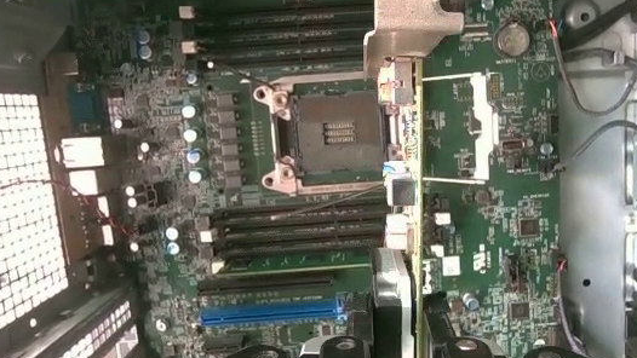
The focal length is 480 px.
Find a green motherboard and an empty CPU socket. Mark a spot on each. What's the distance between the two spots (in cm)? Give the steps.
Green motherboard: at (494, 197), depth ≈ 31.5 cm
Empty CPU socket: at (331, 131), depth ≈ 30.4 cm
Gap in the image plane ≈ 11.5 cm
Depth gap = 31.5 - 30.4 = 1.1 cm
Distance = √(gap in the image plane² + depth gap²) = √(11.5² + 1.1²) = 11.6 cm
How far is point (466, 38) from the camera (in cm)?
30.1
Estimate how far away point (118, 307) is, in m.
0.292
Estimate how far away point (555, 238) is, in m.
0.320
